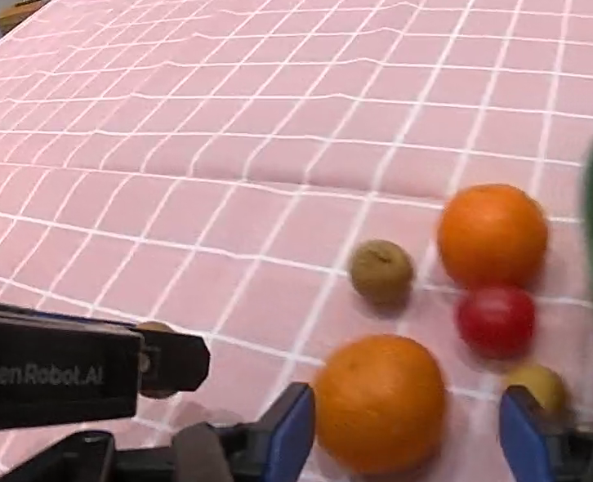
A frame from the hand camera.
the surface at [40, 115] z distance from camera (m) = 0.491
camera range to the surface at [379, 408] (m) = 0.178
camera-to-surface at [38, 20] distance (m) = 0.729
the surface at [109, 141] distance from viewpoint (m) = 0.417
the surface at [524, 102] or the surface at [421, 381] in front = surface at [421, 381]
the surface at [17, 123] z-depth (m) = 0.497
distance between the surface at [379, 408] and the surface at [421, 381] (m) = 0.016
